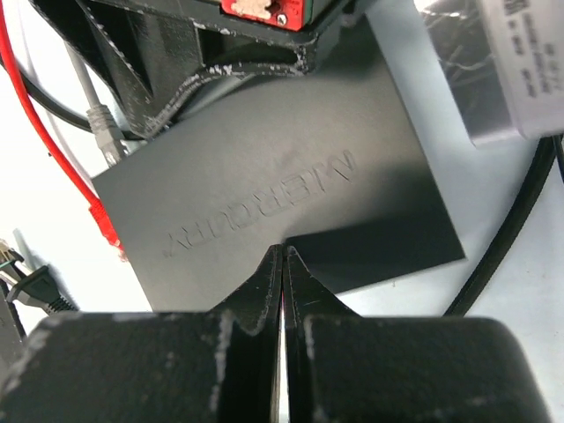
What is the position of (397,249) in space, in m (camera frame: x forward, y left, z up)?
(0.142, -0.046, -0.015)

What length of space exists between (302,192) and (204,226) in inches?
2.19

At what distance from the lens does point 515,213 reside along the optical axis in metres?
0.142

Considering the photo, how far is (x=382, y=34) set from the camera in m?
0.150

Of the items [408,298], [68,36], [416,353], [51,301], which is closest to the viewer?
[416,353]

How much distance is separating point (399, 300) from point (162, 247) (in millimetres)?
128

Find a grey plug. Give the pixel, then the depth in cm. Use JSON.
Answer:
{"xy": [104, 123], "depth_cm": 20.5}

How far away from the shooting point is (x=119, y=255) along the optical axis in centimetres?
23.5

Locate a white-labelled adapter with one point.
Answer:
(520, 71)

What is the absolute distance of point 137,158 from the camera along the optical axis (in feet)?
0.592

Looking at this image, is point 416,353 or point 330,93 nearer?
point 416,353

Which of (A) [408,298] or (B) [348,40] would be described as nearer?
(B) [348,40]

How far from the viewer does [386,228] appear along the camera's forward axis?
0.463 feet

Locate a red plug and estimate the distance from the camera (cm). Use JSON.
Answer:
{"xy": [107, 231], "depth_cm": 21.7}

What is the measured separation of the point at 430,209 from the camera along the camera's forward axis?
0.134 metres

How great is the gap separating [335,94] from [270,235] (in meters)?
0.068

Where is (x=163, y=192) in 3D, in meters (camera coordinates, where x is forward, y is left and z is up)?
(0.178, 0.064, 0.011)

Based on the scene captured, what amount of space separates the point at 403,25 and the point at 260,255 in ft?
0.393

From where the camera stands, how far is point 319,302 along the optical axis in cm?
8.6

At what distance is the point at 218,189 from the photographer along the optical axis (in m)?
0.165
